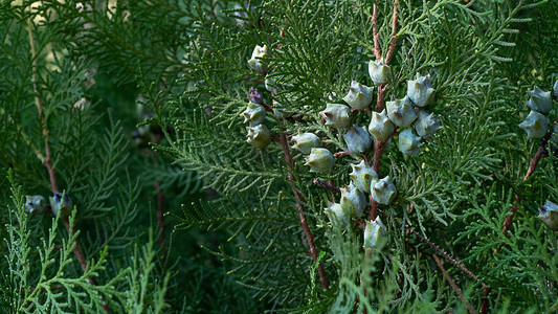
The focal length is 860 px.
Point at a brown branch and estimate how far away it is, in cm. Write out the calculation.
Position in the image: (408, 229)
Opposite edges: (314, 179), (486, 286)
Size in pixels = √((486 - 314)² + (286 - 179)²) = 203 px
Real size ≈ 11.0 cm
Depth = focal length × real size / size in pixels = 860 × 11.0 / 203 = 46.6 cm
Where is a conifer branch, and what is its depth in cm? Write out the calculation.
Position in the image: (48, 158)
Opposite edges: (29, 18), (107, 311)
Size in pixels = √((107 - 29)² + (311 - 18)²) = 303 px
Real size ≈ 20.5 cm
Depth = focal length × real size / size in pixels = 860 × 20.5 / 303 = 58.2 cm
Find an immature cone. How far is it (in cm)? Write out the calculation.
Position in the image: (421, 90)
Opposite edges: (418, 73), (422, 106)
Size in pixels = √((422 - 418)² + (106 - 73)²) = 33 px
Real size ≈ 1.7 cm
Depth = focal length × real size / size in pixels = 860 × 1.7 / 33 = 44.3 cm
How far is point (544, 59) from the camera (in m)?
0.528
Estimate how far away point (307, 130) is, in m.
0.488
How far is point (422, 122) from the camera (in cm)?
44.8
